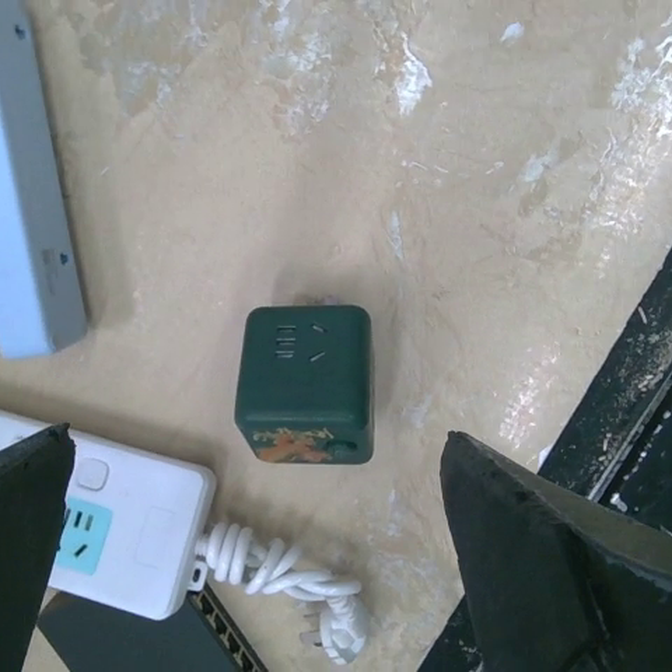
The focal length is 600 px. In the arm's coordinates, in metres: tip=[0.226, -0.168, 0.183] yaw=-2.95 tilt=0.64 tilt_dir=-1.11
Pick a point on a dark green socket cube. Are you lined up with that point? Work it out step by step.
Dark green socket cube: at (307, 391)
Going straight down, the gripper lands at: (320, 340)
Error right in the image: about -0.004 m
Error up in the image: about -0.019 m
Image right, in the arm's axes = (cos(yaw), sin(yaw)) = (cos(-2.95), sin(-2.95)) = (-0.982, -0.190)
Image up, in the arm's axes = (-sin(yaw), cos(yaw)) = (0.190, -0.982)
Move = error right * image right + error up * image up = -0.004 * (-0.982, -0.190) + (-0.019) * (0.190, -0.982) = (0.000, 0.019) m
New position = tip + move = (0.226, -0.168) + (0.000, 0.019) = (0.226, -0.149) m
Length of the move = sqrt(0.000^2 + 0.019^2) = 0.019 m
Lined up (within 0.02 m)? 0.019 < 0.02, so yes
